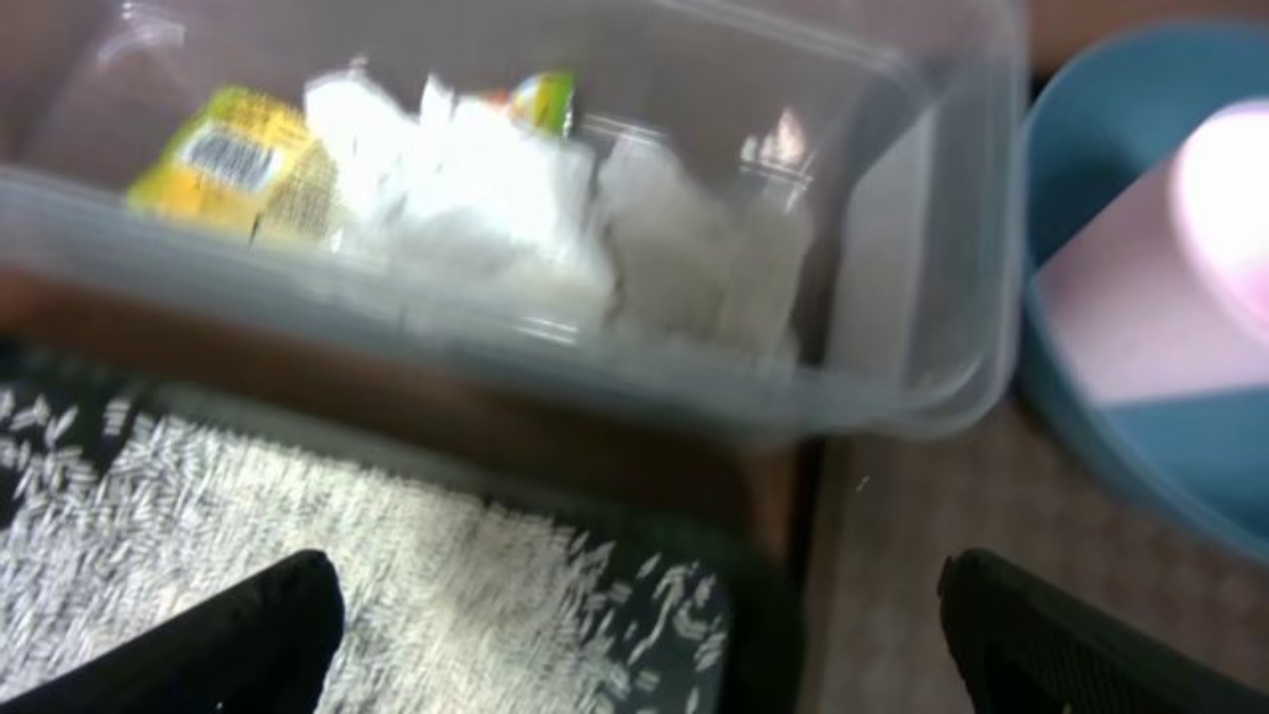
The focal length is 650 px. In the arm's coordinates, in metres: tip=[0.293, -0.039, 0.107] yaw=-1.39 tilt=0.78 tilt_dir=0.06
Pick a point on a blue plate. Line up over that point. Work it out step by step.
Blue plate: pixel (1178, 453)
Where the gripper would land: (591, 577)
Error right in the picture ≈ 0.215 m
Error up in the picture ≈ 0.044 m
Picture right, in the arm's axes = (cos(yaw), sin(yaw)) = (cos(-1.39), sin(-1.39)) = (0.180, -0.984)
Picture up, in the arm's axes = (-sin(yaw), cos(yaw)) = (0.984, 0.180)
Move = error right * picture right + error up * picture up = 0.215 * (0.180, -0.984) + 0.044 * (0.984, 0.180) = (0.082, -0.204) m
New position = tip + move = (0.293, -0.039) + (0.082, -0.204) = (0.375, -0.243) m
Length of the move = sqrt(0.082^2 + (-0.204)^2) = 0.220 m
Lined up to begin with (within 0.02 m)? 0.220 >= 0.02, so no
